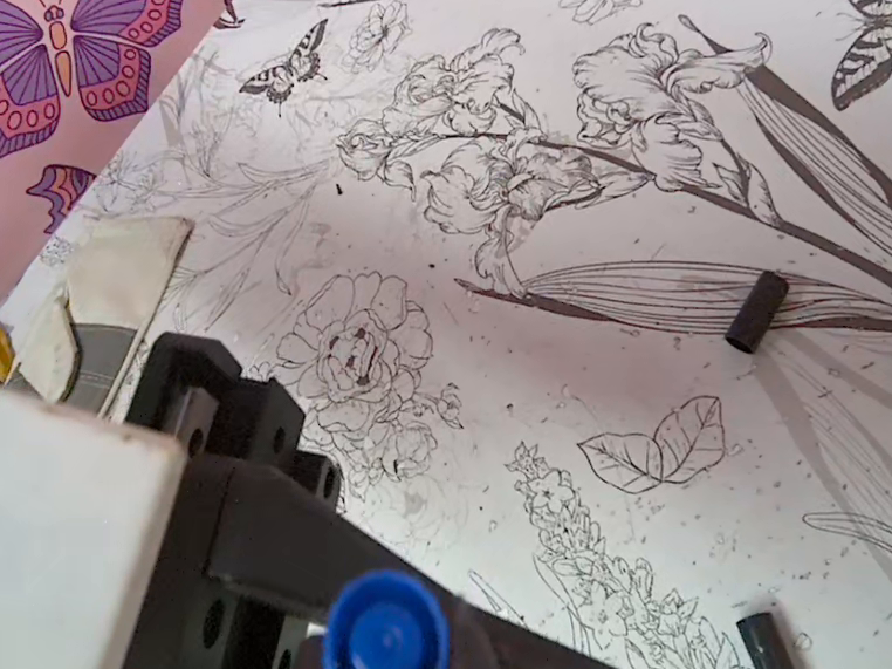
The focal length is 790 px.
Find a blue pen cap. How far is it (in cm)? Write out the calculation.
Location: (383, 629)
Endpoints: (323, 653), (446, 668)
Apparent size = sqrt((446 - 323)^2 + (668 - 653)^2) = 124 px
Physical size ≈ 1.3 cm
Depth = focal length * physical size / apparent size = 790 * 1.3 / 124 = 8.3 cm
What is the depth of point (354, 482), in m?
0.428
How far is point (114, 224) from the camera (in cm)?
64.9
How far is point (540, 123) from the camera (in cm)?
47.9
